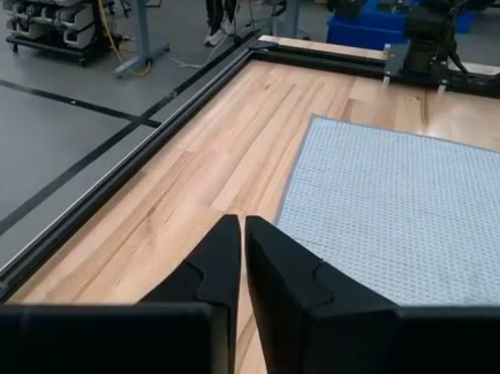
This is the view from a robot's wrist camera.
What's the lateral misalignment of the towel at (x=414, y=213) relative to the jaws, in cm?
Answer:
right 25.3
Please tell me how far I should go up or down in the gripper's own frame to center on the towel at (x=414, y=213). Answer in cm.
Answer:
down 16.0
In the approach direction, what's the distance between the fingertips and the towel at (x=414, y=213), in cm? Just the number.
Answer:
33.5
